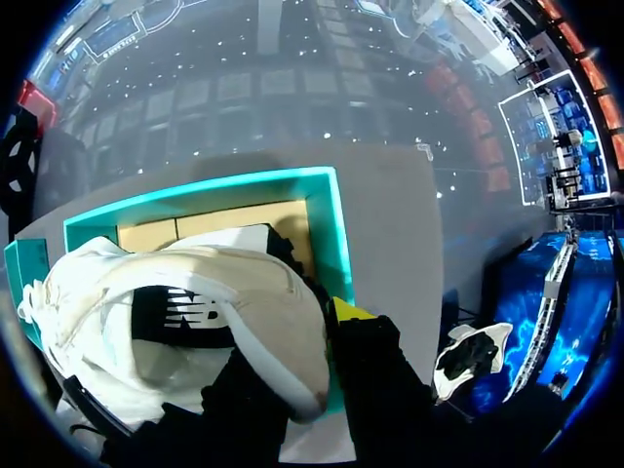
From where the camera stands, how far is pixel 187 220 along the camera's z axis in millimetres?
277

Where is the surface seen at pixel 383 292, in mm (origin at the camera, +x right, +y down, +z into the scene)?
(123, 124, 351)

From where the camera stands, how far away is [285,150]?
32.3 centimetres

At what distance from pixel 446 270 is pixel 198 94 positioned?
1.653 meters

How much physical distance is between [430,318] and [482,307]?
182.1 centimetres

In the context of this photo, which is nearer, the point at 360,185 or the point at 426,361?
the point at 360,185

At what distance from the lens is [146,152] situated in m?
0.278

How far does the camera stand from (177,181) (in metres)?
0.288

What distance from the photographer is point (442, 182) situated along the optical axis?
126.4 centimetres

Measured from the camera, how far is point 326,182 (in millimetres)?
198

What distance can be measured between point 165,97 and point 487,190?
7.183ft

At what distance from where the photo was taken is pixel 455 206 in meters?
1.296

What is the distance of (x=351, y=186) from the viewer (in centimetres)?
34.2

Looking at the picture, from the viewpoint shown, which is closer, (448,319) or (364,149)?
(364,149)

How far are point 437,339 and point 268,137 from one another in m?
0.581

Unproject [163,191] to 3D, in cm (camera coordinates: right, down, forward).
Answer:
(-14.4, -3.1, 15.4)

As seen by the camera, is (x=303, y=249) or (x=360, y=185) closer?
(x=303, y=249)

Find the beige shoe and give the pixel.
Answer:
(196, 289)
